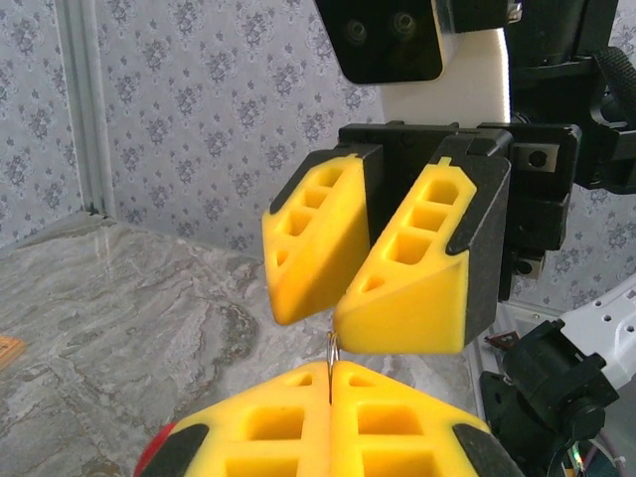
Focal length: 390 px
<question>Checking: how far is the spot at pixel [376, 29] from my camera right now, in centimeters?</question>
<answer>13.1</answer>
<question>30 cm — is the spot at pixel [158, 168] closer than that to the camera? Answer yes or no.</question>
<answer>No.</answer>
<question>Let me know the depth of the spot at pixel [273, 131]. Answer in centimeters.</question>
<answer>67.3</answer>
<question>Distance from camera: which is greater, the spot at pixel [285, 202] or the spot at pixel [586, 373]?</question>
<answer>spot at pixel [586, 373]</answer>
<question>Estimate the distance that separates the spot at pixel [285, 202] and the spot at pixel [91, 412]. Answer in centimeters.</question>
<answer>38.0</answer>
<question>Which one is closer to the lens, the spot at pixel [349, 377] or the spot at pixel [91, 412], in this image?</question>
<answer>spot at pixel [349, 377]</answer>
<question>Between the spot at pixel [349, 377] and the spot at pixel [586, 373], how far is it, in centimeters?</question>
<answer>34.9</answer>
